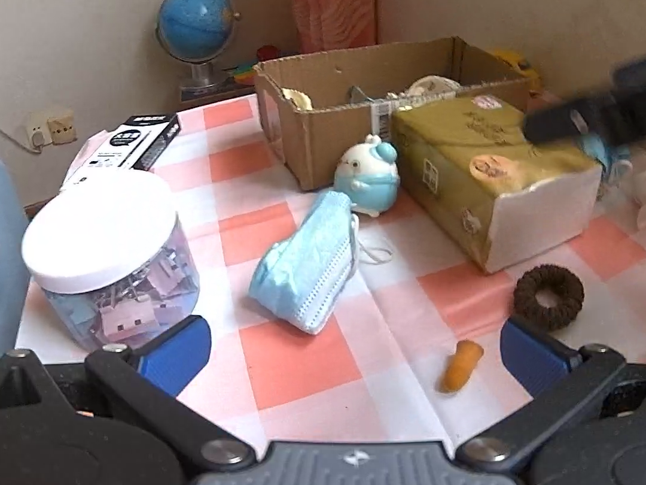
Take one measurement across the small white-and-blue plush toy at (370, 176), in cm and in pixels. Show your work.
Physical size ≈ 4.9 cm
Endpoints: (346, 150), (394, 202)
Size in the image = √((394 - 346)² + (202 - 150)²) = 71 px
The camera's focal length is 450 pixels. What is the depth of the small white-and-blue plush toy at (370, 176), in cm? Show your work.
Distance = focal length × physical size / size in the image = 450 × 4.9 / 71 = 31.1 cm
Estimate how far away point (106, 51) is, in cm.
107.5
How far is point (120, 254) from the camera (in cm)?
20.0
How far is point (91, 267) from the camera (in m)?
0.19
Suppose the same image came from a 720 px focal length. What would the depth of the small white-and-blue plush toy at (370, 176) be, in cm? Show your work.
Distance = focal length × physical size / size in the image = 720 × 4.9 / 71 = 49.7 cm
